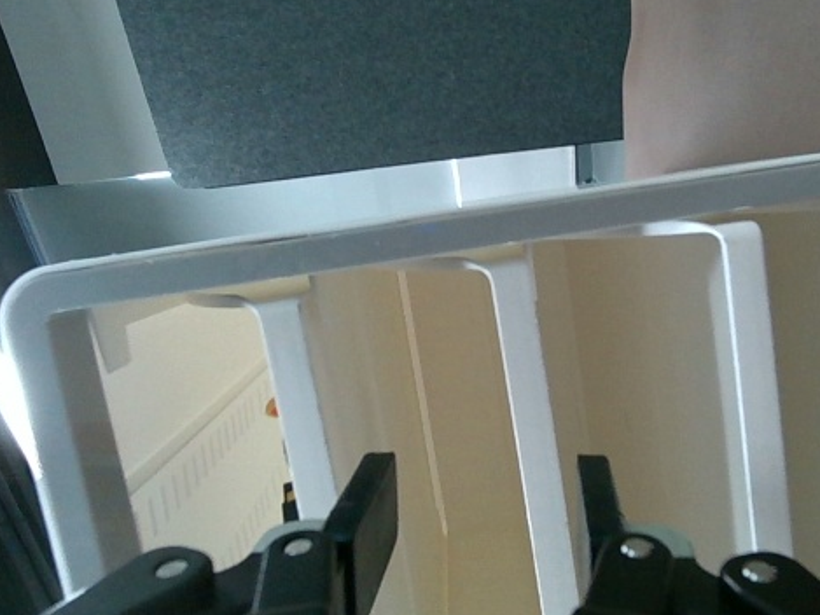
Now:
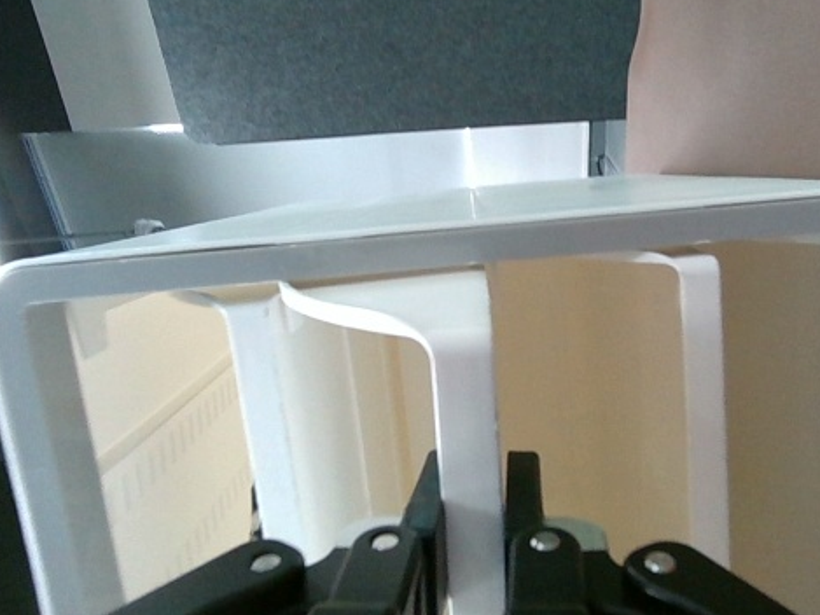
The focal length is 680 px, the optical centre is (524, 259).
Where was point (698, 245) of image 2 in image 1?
[737, 212]
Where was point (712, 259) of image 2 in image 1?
[753, 224]
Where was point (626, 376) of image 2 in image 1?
[660, 365]
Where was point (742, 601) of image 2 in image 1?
on the gripper
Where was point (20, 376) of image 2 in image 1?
[44, 389]
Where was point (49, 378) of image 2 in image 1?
[74, 391]
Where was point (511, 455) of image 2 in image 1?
moved
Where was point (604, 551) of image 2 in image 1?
on the gripper
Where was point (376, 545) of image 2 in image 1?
on the gripper
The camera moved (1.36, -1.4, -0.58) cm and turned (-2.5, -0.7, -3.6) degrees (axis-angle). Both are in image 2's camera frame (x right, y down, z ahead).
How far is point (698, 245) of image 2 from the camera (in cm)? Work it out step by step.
Same point in image 1: (737, 212)
Lens distortion: small
With the camera's turn undone = (737, 212) rotated by (2.5, 0.7, 3.6) degrees = (750, 196)
Disparity in x = 750 - 698 = 52 px
Pixels from centre = 750 - 524 = 226 px
Depth = (focal length * move right - pixels from centre * move ahead) / disparity = (680 * 1.36 - 226 * (-0.58)) / 52 = (924.8 - (-131.08)) / 52 = 1055.88 / 52 = 20.3 cm
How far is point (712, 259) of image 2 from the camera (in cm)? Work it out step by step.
Same point in image 1: (753, 224)
Lens distortion: small
With the camera's turn undone = (753, 224) rotated by (2.5, 0.7, 3.6) degrees = (766, 209)
Disparity in x = 766 - 712 = 54 px
Pixels from centre = 766 - 524 = 242 px
Depth = (focal length * move right - pixels from centre * move ahead) / disparity = (680 * 1.36 - 242 * (-0.58)) / 54 = (924.8 - (-140.36)) / 54 = 1065.16 / 54 = 19.7 cm
